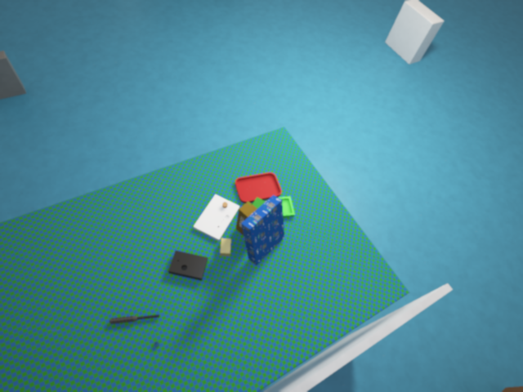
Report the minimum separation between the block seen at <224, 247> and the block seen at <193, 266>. Roughly 0.040 metres.
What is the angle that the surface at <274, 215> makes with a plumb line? Roughly 17 degrees.
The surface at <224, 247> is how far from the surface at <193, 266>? Roughly 0.112 metres.
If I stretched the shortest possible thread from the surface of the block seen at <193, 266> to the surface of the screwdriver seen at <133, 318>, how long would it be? Roughly 0.124 metres.
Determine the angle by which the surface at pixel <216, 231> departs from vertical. Roughly 89 degrees.
